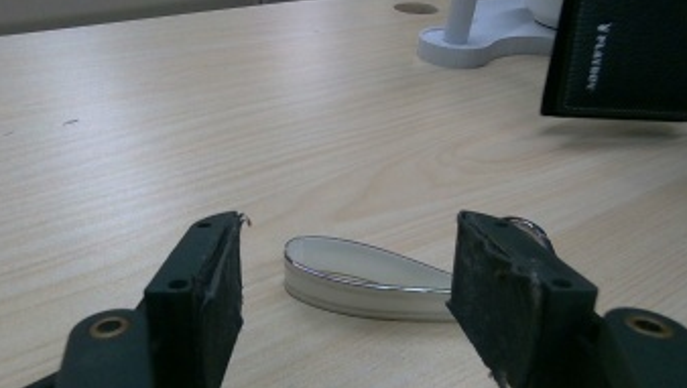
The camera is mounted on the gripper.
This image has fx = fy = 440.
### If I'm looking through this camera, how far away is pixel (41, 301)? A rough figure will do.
15 cm

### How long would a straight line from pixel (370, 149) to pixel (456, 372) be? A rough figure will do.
14 cm

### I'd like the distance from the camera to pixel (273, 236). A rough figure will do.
18 cm

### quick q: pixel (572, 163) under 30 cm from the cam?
yes

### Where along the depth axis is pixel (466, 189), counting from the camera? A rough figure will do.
22 cm

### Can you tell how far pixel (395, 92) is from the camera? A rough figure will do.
31 cm

